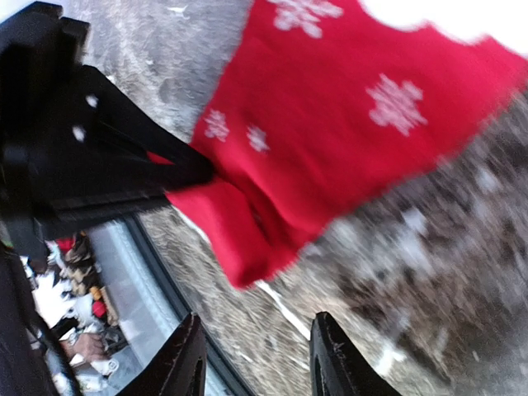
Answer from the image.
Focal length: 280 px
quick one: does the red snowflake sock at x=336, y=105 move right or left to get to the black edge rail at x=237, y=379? Left
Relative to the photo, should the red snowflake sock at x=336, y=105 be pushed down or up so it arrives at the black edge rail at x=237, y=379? Down
